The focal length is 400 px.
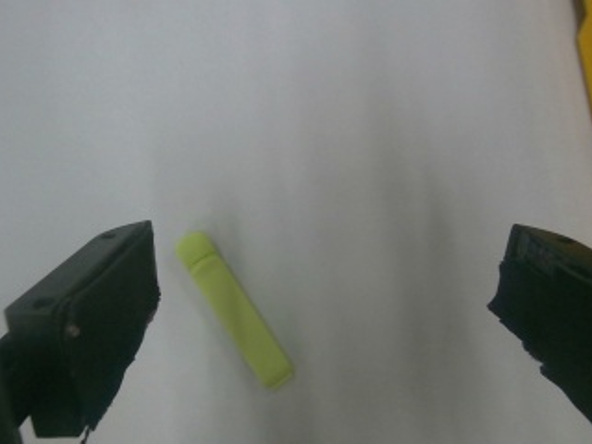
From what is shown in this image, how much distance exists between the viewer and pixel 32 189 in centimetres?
15.1

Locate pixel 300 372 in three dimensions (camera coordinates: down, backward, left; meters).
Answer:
(0.062, -0.166, -0.002)

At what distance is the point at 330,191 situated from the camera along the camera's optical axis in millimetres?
177

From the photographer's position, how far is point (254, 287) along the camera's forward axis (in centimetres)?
16.5

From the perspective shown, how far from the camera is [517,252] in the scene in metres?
0.08

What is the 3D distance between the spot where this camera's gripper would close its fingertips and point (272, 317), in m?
0.06

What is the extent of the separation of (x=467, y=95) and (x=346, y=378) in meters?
0.14

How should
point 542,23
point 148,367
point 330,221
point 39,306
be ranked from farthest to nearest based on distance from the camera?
point 542,23
point 330,221
point 148,367
point 39,306

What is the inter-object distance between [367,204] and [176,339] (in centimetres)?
9.8

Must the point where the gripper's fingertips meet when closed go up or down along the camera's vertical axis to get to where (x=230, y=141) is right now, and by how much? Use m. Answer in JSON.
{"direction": "up", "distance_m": 0.041}

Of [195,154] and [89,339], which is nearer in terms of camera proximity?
[89,339]

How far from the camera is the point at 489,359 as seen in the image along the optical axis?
0.18m

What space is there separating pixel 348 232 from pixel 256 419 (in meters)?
0.09

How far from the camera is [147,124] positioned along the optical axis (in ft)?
0.54

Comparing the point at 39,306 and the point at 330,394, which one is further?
the point at 330,394

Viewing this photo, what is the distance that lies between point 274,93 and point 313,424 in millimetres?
141

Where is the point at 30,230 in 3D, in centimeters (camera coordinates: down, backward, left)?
(0.3, -15.0, 10.1)

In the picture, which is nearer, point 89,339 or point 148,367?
point 89,339

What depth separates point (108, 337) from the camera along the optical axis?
71 mm

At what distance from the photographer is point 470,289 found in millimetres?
186

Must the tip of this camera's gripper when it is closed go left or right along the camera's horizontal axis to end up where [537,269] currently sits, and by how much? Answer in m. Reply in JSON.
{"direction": "right", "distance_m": 0.041}

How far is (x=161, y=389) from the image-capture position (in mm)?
153

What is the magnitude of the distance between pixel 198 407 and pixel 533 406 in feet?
0.49

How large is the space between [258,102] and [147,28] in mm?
56

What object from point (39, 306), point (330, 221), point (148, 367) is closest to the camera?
point (39, 306)

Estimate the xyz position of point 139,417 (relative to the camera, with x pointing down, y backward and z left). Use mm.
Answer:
(74, -150, 59)

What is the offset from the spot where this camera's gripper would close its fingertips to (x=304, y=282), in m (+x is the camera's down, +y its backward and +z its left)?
(0.019, -0.057, 0.003)
